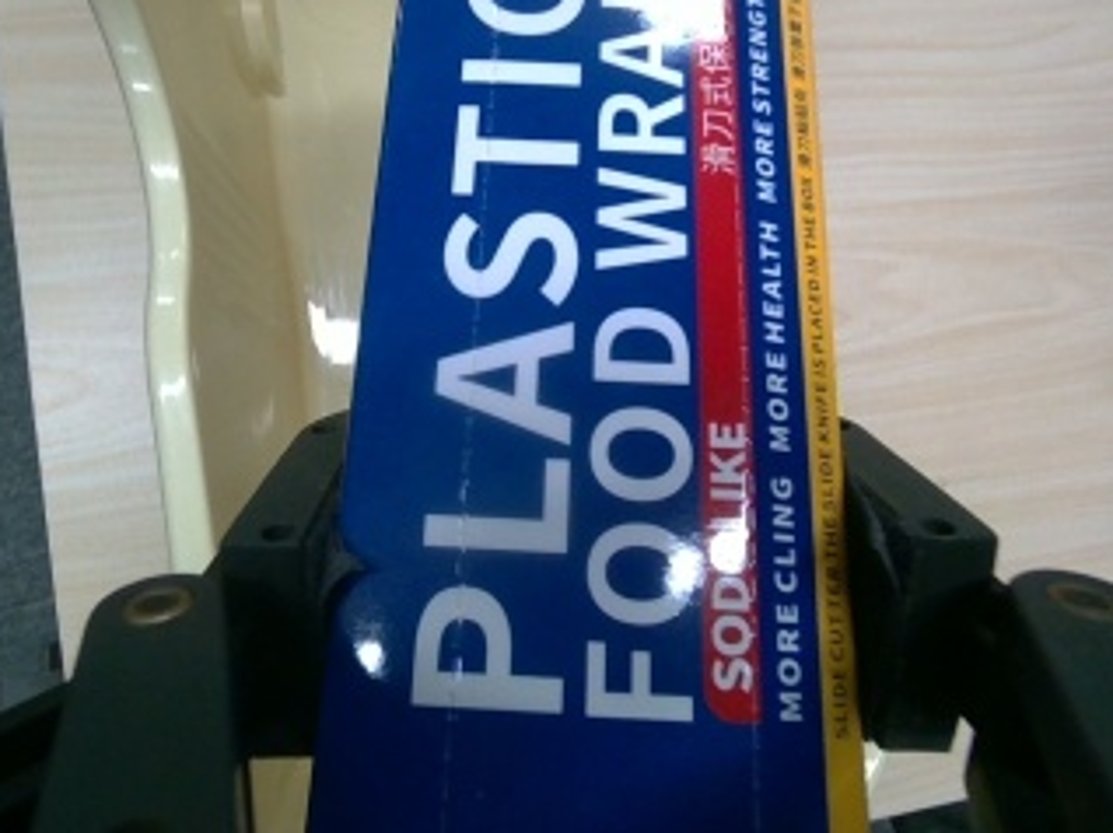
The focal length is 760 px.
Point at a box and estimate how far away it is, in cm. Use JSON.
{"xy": [589, 680], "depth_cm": 7.7}
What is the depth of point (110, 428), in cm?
31.8
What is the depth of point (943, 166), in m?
0.377
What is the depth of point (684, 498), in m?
0.082
